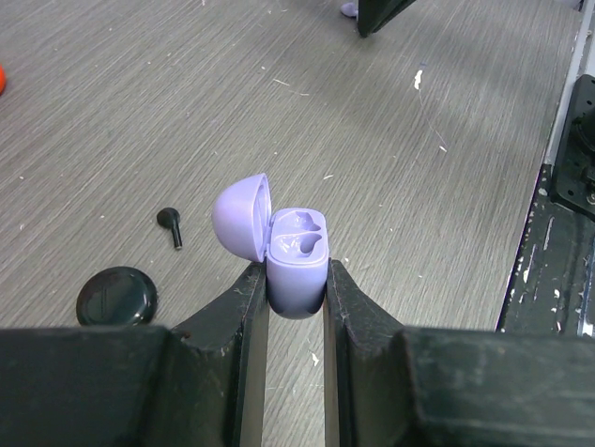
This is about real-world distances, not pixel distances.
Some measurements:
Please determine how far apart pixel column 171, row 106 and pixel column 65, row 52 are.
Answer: 11.4 cm.
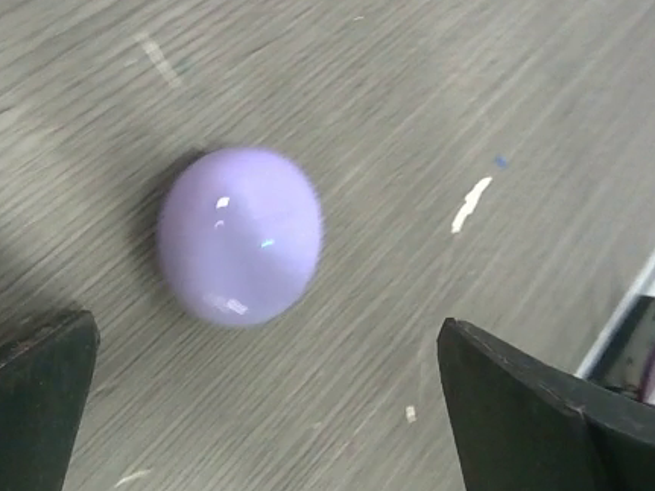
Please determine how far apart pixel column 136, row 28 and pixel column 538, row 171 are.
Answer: 20.9 cm.
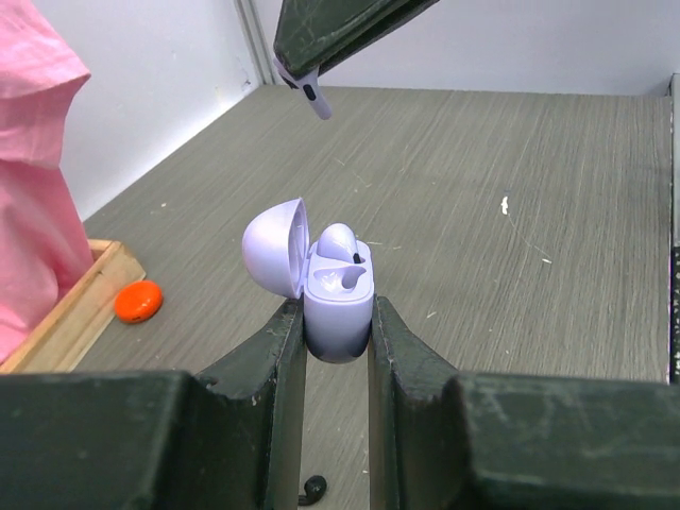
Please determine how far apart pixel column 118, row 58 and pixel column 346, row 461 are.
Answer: 65.9 cm.
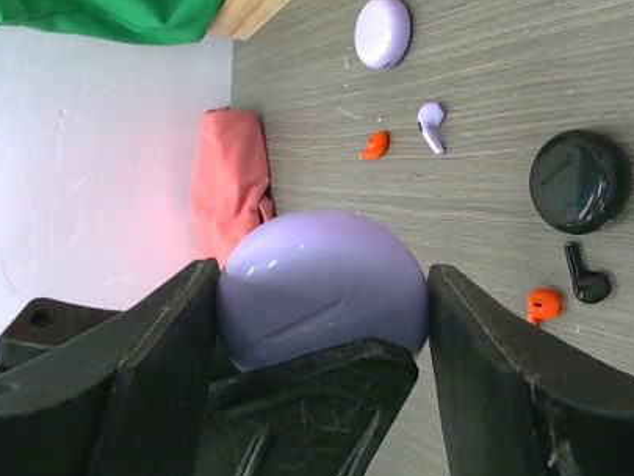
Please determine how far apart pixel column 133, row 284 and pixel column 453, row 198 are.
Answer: 47.0 cm.
